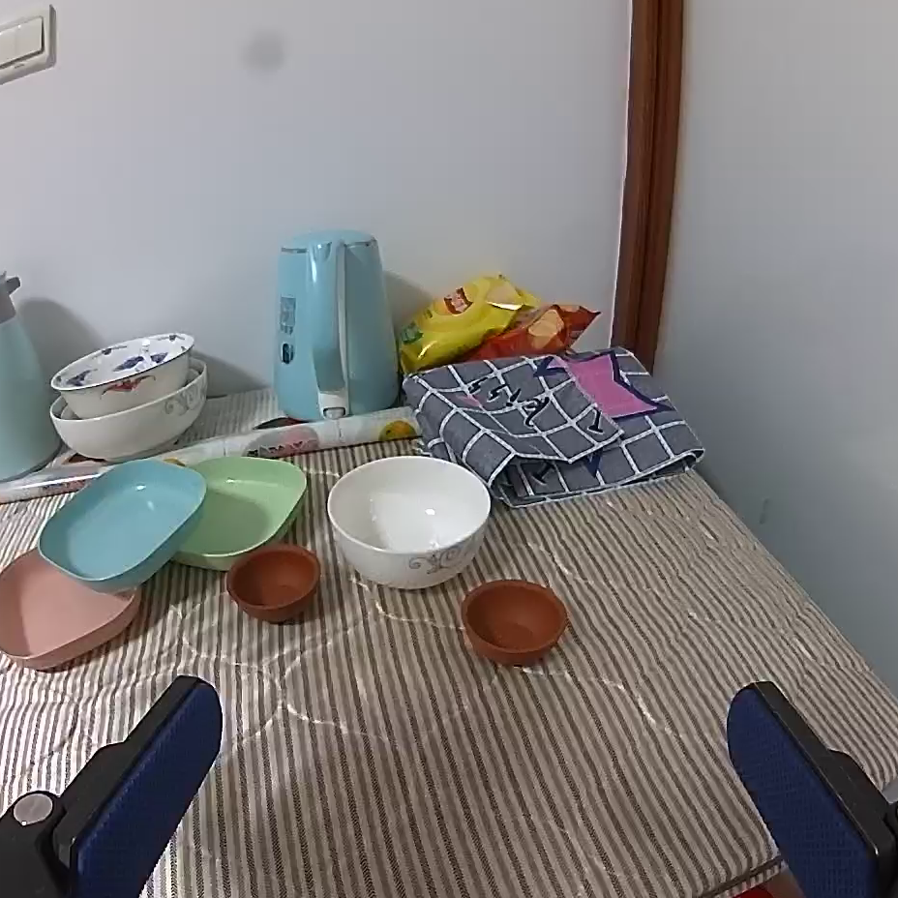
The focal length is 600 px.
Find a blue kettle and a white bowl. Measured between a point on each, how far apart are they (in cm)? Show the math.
Blue kettle: at (337, 357), depth ≈ 55.6 cm
White bowl: at (406, 519), depth ≈ 48.7 cm
Difference across the image ≈ 17.4 cm
Depth difference = 55.6 − 48.7 = 6.9 cm
Distance = √(difference across the image² + depth difference²) = √(17.4² + 6.9²) = 18.7 cm
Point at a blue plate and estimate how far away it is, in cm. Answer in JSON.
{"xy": [116, 531], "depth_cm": 44.6}
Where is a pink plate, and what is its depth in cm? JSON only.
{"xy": [46, 619], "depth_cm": 39.4}
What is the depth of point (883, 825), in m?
0.062
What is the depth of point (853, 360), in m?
0.482
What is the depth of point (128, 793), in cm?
7.2
